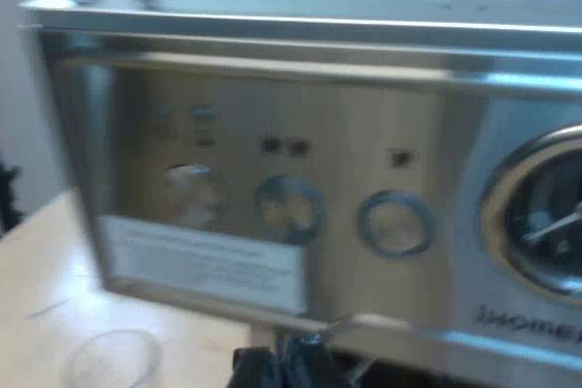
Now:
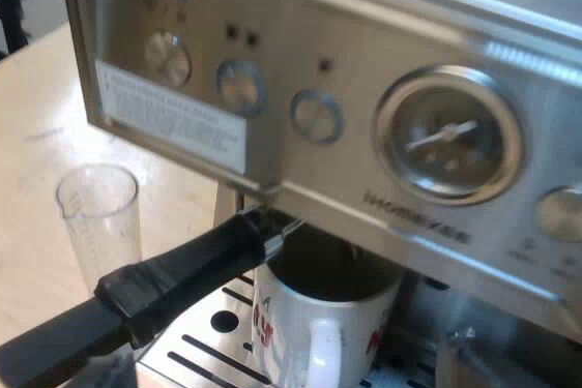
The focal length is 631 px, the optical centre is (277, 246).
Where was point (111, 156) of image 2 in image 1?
[124, 320]
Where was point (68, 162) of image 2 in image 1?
[78, 335]
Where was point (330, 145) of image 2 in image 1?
[418, 256]
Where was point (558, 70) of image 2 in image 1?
out of view
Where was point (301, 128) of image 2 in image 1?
[375, 243]
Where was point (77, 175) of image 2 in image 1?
[89, 348]
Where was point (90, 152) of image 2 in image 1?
[98, 319]
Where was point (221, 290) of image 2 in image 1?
out of view
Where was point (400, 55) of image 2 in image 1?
[506, 123]
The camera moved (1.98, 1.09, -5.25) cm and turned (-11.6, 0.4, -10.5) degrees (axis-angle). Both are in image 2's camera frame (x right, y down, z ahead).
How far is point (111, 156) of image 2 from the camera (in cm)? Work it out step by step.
Same point in image 1: (124, 320)
Lens distortion: small
Corrected for the turn = (124, 320) rotated by (11.6, -0.4, 10.5) degrees = (120, 163)
Parallax in x = 120 − 111 = 9 px, too small to triangulate
Depth by eye ≈ 61.2 cm
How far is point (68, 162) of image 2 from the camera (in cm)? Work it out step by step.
Same point in image 1: (78, 335)
Lens distortion: small
Corrected for the turn = (78, 335) rotated by (11.6, -0.4, 10.5) degrees = (72, 169)
Parallax in y = 169 − 162 = 7 px, too small to triangulate
Depth by eye ≈ 60.2 cm
